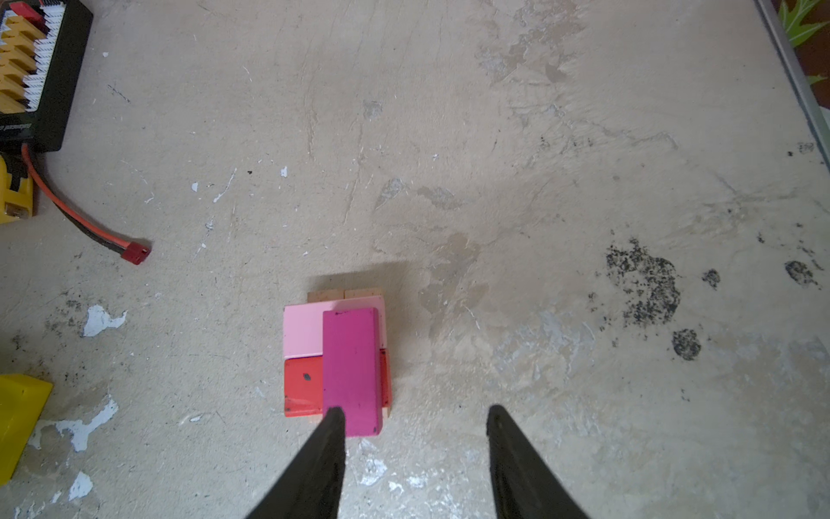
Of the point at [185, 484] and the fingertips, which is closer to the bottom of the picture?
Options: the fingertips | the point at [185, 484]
the point at [185, 484]
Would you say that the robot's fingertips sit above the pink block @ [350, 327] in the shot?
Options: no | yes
no
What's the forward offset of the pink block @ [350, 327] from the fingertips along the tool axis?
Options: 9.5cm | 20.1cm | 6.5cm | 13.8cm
6.5cm
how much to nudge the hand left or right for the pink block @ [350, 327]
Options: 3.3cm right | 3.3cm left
3.3cm left
